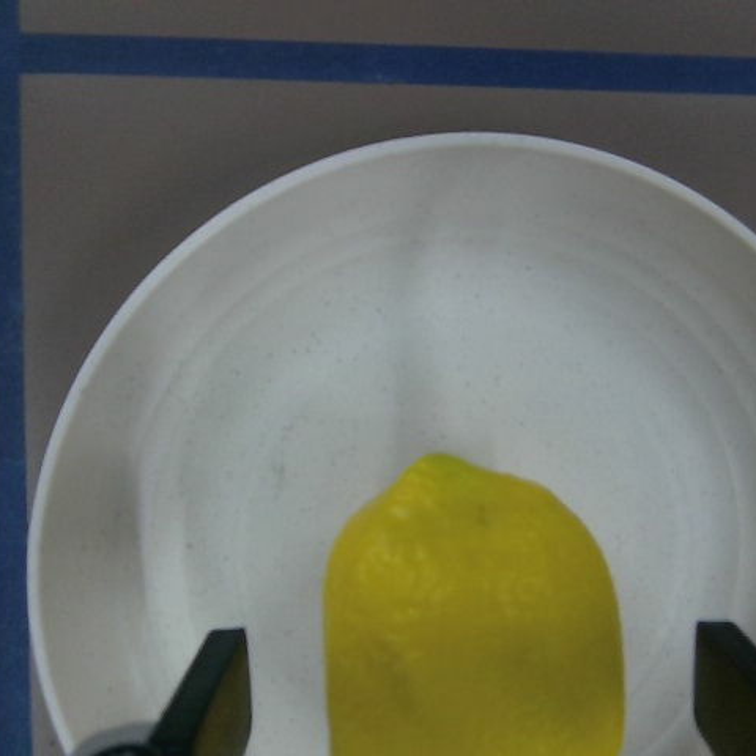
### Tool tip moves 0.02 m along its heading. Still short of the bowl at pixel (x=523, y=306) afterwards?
Yes.

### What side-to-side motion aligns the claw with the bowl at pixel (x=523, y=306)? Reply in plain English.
0.016 m to the right to line up with the bowl at pixel (x=523, y=306).

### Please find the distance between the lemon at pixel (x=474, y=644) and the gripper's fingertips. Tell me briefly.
0.035 m, roughly.

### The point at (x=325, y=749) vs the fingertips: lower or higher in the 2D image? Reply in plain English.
In the 2D image, the point at (x=325, y=749) appears lower than the fingertips.

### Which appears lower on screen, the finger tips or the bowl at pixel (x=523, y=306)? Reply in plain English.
In the 2D image, the finger tips appear lower than the bowl at pixel (x=523, y=306).

